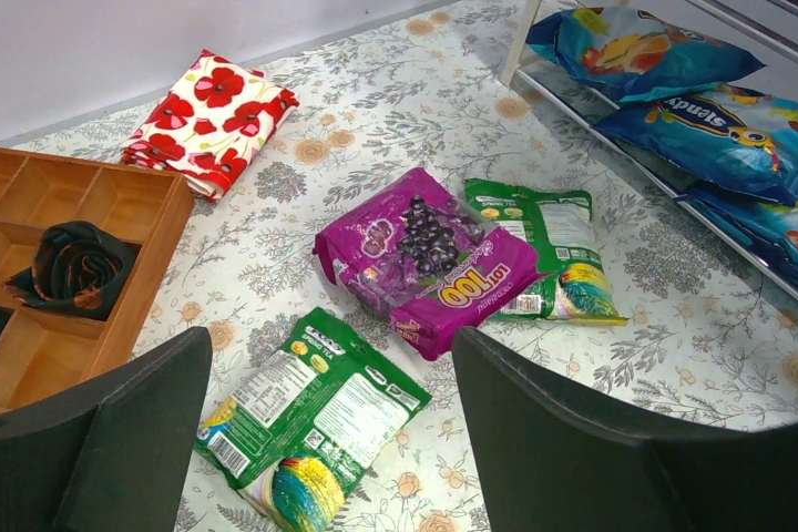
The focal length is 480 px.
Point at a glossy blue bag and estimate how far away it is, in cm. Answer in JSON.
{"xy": [627, 54], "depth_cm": 50.4}
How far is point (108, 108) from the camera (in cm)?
61.2
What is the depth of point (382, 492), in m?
0.38
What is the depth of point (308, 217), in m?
0.52
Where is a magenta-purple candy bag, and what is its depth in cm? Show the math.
Location: (416, 254)
Edge pixels: (359, 206), (491, 313)
Apparent span = √((491 - 359)² + (313 - 206)²) = 170 px
Physical span ≈ 15.0 cm
Distance = focal length · physical span / apparent span = 480 · 15.0 / 170 = 42.4 cm
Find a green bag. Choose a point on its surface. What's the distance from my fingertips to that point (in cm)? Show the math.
Where the fingertips would meet: pixel (334, 331), depth ≈ 14.9 cm
Green bag: pixel (298, 431), depth ≈ 37.2 cm
Forward = object depth - fingertip depth = 37.2 - 14.9 = 22.3 cm
Right of the fingertips ≈ -3.1 cm
Down from the fingertips ≈ 10.7 cm
Total distance = √(forward² + right² + down²) = √(22.3² + (-3.1)² + 10.7²) = 24.9 cm
